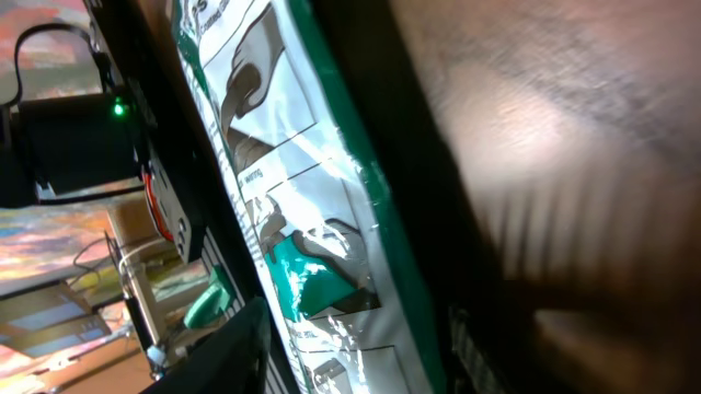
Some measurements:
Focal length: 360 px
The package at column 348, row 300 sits 1 centimetre from the gripper's fingertips.
